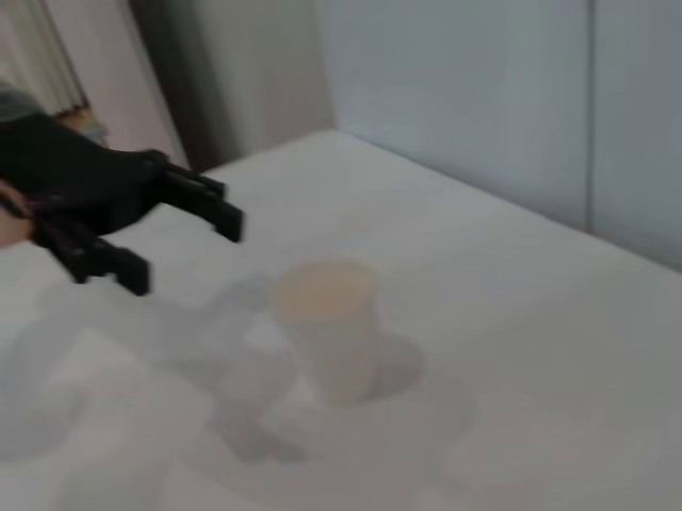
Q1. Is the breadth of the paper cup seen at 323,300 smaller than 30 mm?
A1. no

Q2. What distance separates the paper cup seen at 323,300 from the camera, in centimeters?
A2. 45.5

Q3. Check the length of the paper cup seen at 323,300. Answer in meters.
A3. 0.098

